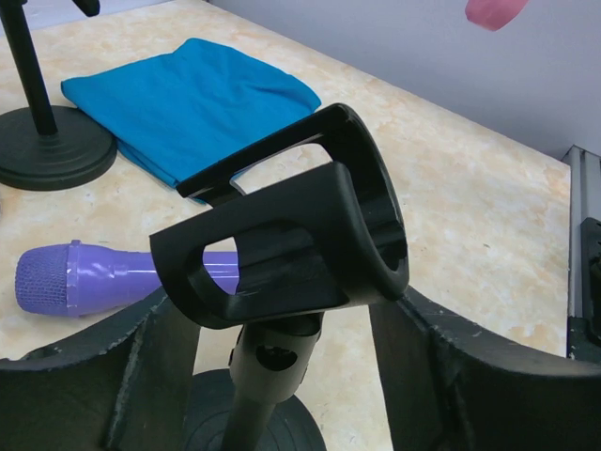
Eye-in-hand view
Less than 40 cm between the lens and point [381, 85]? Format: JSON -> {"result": false}
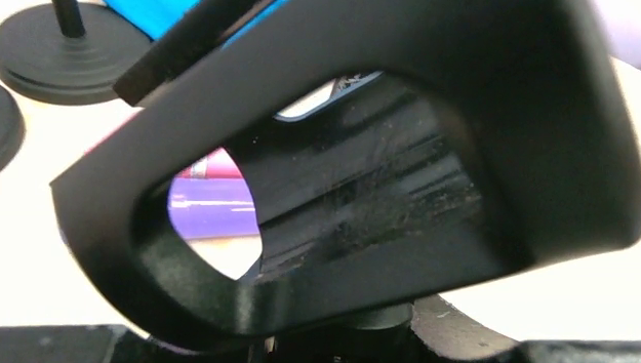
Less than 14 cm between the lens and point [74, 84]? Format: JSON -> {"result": false}
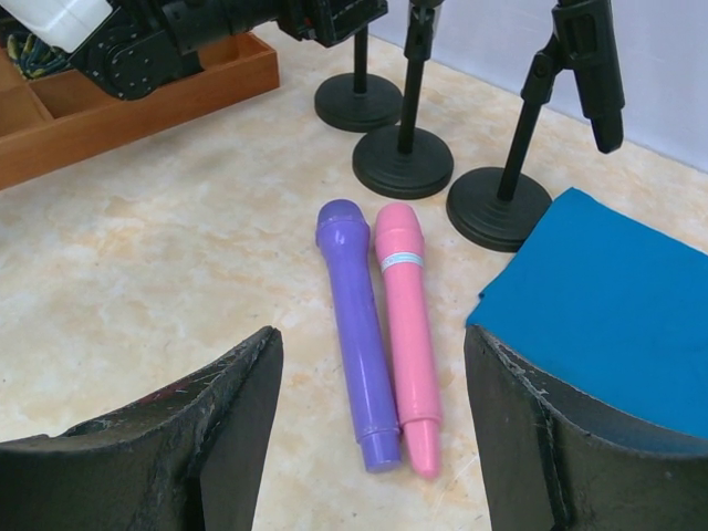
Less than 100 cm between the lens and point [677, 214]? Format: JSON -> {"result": true}
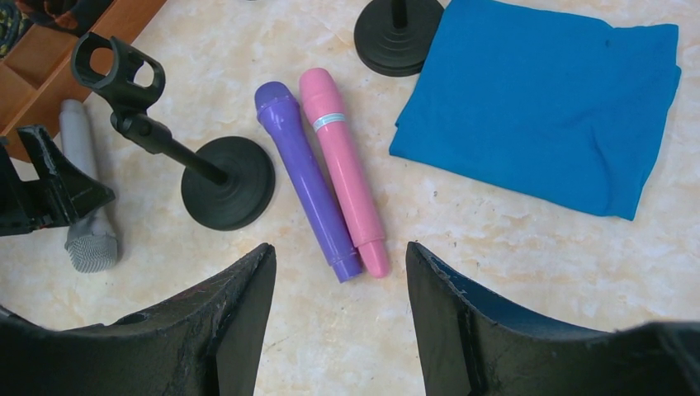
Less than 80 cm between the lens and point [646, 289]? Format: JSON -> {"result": true}
